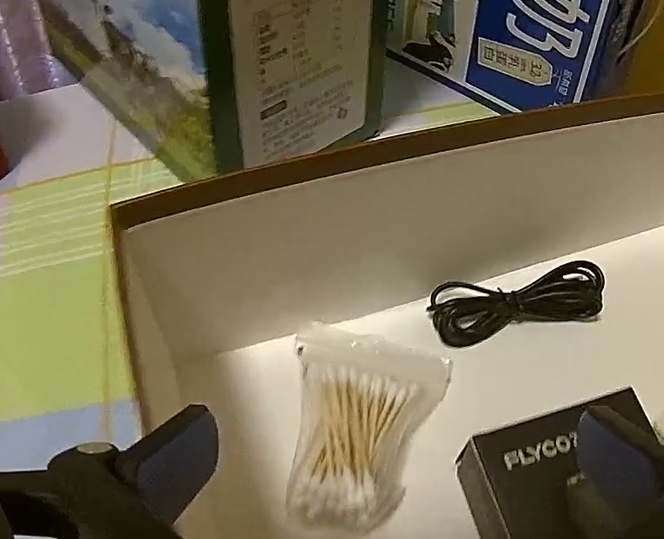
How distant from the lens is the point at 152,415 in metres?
0.184

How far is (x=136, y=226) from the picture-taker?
235 millimetres

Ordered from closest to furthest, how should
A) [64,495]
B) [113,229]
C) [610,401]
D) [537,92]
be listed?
[64,495] < [113,229] < [610,401] < [537,92]

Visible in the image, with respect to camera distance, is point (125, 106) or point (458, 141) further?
point (125, 106)

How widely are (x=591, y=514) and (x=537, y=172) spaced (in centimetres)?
15.7

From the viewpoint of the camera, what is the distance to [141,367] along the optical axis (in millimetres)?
196

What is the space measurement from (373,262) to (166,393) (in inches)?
4.57

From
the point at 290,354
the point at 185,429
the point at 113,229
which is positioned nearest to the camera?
the point at 185,429

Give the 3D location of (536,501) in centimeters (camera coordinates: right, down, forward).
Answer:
(7.8, 9.2, 23.0)

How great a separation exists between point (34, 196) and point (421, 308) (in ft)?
0.865

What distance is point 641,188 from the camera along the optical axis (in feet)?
1.078

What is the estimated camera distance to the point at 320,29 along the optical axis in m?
0.326

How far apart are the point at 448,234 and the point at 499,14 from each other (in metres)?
0.184

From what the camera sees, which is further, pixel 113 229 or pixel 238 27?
pixel 238 27

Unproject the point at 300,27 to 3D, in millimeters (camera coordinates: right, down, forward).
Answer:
(-18, -125, 315)

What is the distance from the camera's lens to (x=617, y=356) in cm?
32.0

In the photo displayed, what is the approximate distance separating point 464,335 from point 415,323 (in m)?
0.027

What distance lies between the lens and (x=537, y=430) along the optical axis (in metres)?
0.249

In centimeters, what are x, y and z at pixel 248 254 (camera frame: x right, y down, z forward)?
(-3.5, -0.6, 26.9)

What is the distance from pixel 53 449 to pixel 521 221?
0.264 m

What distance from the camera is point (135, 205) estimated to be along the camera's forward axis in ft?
0.754

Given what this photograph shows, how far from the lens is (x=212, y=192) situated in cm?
23.9

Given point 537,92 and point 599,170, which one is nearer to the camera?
point 599,170
